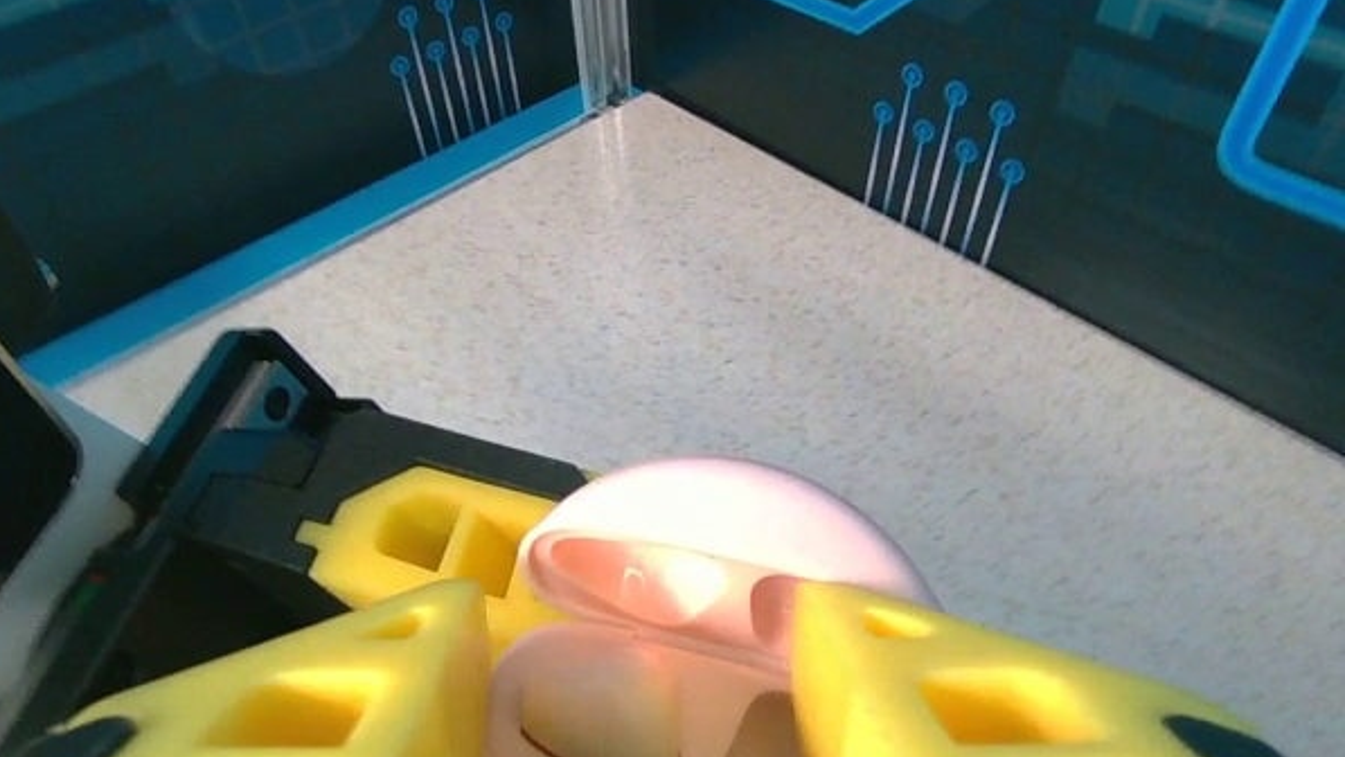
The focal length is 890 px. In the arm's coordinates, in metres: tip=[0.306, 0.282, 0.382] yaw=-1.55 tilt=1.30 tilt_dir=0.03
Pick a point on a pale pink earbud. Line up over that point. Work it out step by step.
Pale pink earbud: at (591, 728)
Spot straight below the gripper: (642, 656)
Gap right in the picture ≈ -0.005 m
Gap up in the picture ≈ -0.007 m
Picture right, in the arm's axes = (cos(yaw), sin(yaw)) = (cos(-1.55), sin(-1.55)) = (0.021, -1.000)
Picture up, in the arm's axes = (-sin(yaw), cos(yaw)) = (1.000, 0.021)
Move = gap right × picture right + gap up × picture up = -0.005 × (0.021, -1.000) + (-0.007) × (1.000, 0.021) = (-0.007, 0.005) m
Target = tip + move = (0.306, 0.282) + (-0.007, 0.005) = (0.299, 0.287) m
Length of the move = √((-0.007)² + 0.005²) = 0.009 m
Lined up before moving (within 0.02 m)? 0.009 < 0.02, so yes
